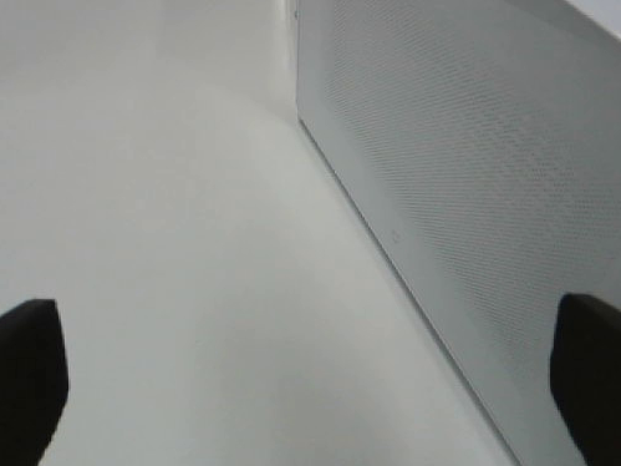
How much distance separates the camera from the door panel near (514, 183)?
Roughly 27.4 cm from the viewpoint.

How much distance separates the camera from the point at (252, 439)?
Roughly 36.6 cm from the viewpoint.

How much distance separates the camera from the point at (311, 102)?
Roughly 49.0 cm from the viewpoint.

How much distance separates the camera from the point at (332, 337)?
Roughly 40.6 cm from the viewpoint.

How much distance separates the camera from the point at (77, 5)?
Roughly 64.8 cm from the viewpoint.

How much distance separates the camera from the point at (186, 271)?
Roughly 43.8 cm from the viewpoint.

